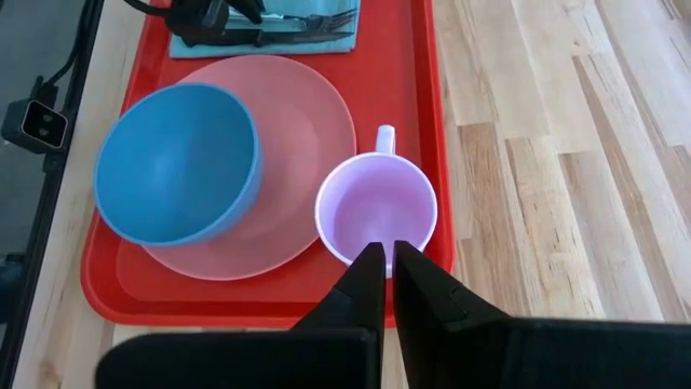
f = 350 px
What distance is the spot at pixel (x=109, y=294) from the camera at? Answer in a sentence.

The spot at pixel (x=109, y=294) has a depth from the camera of 32.6 cm.

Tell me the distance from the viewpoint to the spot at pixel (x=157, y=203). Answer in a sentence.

Looking through the camera, the spot at pixel (x=157, y=203) is about 34.4 cm away.

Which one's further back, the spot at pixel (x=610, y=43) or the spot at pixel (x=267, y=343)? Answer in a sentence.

Of the spot at pixel (x=610, y=43) and the spot at pixel (x=267, y=343), the one sitting further away is the spot at pixel (x=610, y=43).

